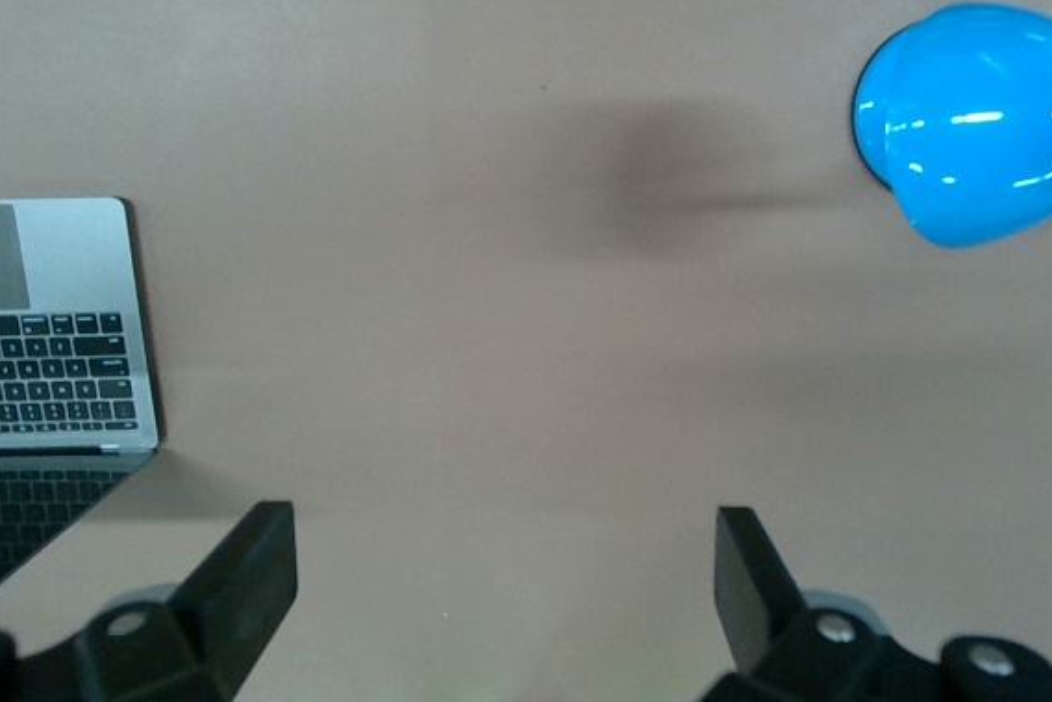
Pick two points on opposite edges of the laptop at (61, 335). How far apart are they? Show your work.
Real size ≈ 24.6 cm
Endpoints: (61, 199), (61, 532)
Apparent size = 532 - 199 = 333 px
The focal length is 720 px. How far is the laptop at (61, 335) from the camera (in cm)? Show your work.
Depth = focal length × real size / apparent size = 720 × 24.6 / 333 = 53.2 cm
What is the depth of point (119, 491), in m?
0.606
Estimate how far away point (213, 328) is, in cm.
57.8
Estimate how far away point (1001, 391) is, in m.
0.601
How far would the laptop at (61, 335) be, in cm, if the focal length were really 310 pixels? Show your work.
Depth = focal length × real size / apparent size = 310 × 24.6 / 333 = 22.9 cm
